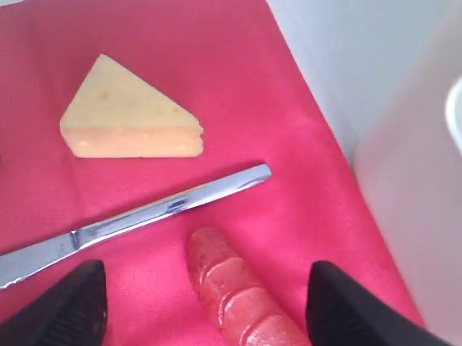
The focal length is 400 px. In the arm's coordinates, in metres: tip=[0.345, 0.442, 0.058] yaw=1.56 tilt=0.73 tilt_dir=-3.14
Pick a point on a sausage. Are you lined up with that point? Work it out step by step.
Sausage: at (243, 311)
Going straight down, the gripper lands at: (206, 305)
Offset right in the picture: about 0.017 m
Offset up in the picture: about -0.003 m
Picture right, in the arm's axes = (cos(yaw), sin(yaw)) = (cos(1.56), sin(1.56)) = (0.011, 1.000)
Picture up, in the arm's axes = (-sin(yaw), cos(yaw)) = (-1.000, 0.011)
Move = offset right * picture right + offset up * picture up = 0.017 * (0.011, 1.000) + (-0.003) * (-1.000, 0.011) = (0.003, 0.017) m
Goal = tip + move = (0.345, 0.442) + (0.003, 0.017) = (0.348, 0.459) m
Distance to move = sqrt(0.003^2 + 0.017^2) = 0.017 m
Lined up (within 0.02 m)? 0.017 < 0.02, so yes
